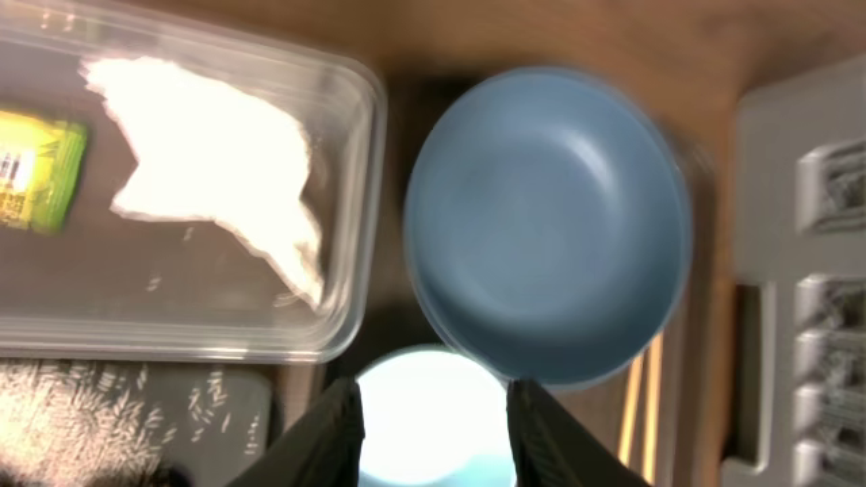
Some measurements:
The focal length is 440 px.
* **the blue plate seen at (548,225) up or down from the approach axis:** down
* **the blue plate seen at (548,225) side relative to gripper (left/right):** right
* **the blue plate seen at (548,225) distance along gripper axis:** 23 cm
